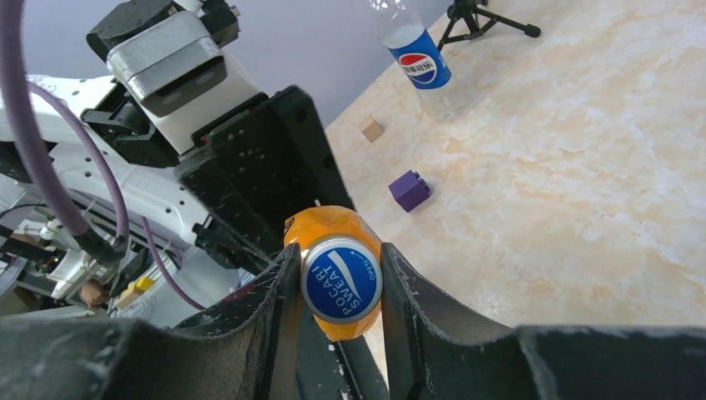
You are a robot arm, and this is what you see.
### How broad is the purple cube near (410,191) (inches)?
1.7 inches.

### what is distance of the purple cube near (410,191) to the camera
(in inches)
18.1 inches.

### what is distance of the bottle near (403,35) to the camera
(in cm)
43.6 centimetres.

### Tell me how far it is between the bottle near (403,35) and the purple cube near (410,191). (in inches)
7.5 inches.

